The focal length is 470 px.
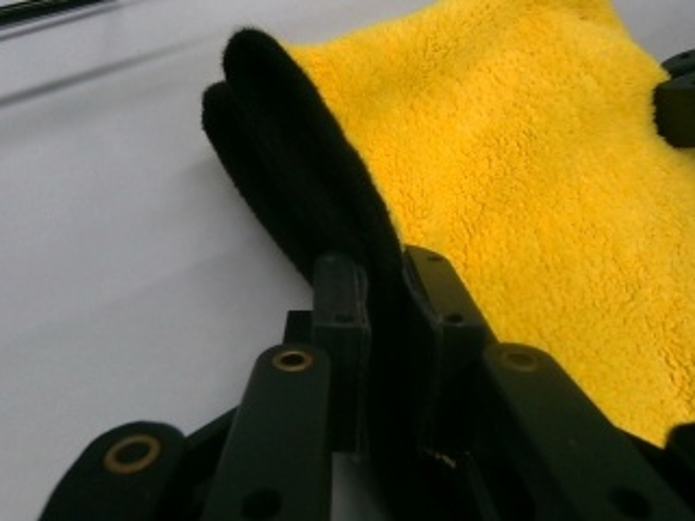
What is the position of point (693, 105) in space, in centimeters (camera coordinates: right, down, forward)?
(10.4, -4.7, 14.5)

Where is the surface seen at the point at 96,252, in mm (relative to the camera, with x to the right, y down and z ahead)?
(-63, -2, 116)

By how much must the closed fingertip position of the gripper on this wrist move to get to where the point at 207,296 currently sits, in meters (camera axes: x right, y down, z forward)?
(-0.041, 0.002, 0.005)

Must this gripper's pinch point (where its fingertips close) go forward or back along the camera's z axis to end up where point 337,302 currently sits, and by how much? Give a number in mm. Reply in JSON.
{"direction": "back", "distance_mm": 33}

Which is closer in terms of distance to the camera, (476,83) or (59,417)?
(59,417)

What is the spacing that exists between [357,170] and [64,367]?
3.16 inches

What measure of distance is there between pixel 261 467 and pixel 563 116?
5.38 inches

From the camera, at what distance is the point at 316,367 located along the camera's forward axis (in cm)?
6.8

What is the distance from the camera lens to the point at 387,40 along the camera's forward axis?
128mm

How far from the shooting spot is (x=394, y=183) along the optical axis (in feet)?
0.394

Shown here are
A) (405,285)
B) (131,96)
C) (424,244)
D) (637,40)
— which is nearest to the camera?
(405,285)

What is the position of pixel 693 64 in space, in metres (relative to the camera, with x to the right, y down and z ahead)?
(0.125, -0.071, 0.174)

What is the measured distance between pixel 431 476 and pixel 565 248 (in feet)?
0.233

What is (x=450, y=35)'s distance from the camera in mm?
139

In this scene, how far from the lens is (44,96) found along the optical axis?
0.129 metres

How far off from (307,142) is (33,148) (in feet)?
0.252

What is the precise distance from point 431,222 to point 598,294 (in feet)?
0.153

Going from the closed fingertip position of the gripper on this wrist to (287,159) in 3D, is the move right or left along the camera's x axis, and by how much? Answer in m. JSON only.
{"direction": "left", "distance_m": 0.019}

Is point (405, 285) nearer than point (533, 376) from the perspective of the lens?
No

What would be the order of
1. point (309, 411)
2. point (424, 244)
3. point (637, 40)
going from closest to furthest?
point (309, 411), point (424, 244), point (637, 40)

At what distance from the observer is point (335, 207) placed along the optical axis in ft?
0.340

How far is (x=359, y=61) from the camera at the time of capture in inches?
4.82

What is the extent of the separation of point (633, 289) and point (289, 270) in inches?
3.52

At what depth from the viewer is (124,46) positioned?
14.1 cm

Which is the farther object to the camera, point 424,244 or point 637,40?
point 637,40

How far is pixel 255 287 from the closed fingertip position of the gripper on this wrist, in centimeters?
3.1

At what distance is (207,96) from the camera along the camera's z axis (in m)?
0.115
